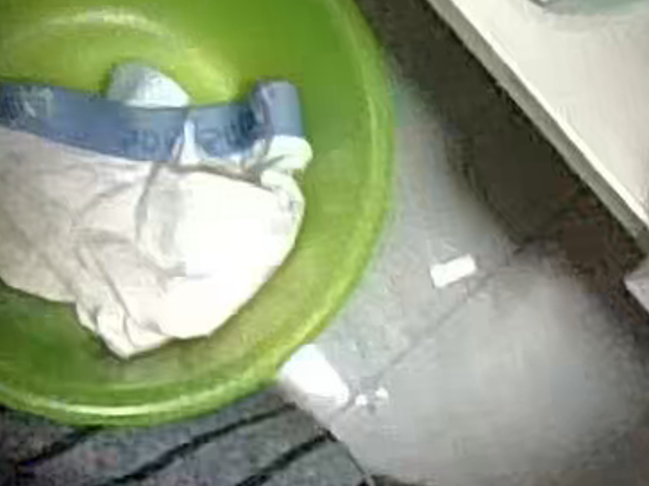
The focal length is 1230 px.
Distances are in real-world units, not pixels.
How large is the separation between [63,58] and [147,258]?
0.150 metres

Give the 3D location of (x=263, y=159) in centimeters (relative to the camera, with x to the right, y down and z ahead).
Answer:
(-3.4, -4.6, 68.7)

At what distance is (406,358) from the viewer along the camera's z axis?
746 millimetres

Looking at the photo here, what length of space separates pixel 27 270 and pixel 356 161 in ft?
0.628

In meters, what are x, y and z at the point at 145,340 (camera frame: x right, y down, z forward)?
(-0.097, 0.053, 0.664)

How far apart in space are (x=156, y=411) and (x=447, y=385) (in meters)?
0.223

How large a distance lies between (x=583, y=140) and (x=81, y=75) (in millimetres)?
344

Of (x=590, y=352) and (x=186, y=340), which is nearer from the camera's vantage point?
(x=186, y=340)

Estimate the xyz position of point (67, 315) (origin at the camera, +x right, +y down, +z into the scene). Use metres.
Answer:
(-0.145, 0.041, 0.685)

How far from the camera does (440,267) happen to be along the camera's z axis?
760mm

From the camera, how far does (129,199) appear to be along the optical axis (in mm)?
652

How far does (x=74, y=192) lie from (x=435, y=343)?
0.240m

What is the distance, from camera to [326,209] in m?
0.672

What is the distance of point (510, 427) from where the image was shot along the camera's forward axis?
763mm

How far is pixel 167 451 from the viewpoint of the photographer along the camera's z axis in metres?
0.634

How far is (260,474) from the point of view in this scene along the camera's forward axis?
2.063 feet

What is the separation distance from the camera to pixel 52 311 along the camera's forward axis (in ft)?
2.241

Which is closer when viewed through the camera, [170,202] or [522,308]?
[170,202]

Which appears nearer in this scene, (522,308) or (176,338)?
(176,338)

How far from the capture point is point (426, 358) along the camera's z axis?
0.751 metres

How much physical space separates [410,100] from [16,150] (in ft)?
0.804
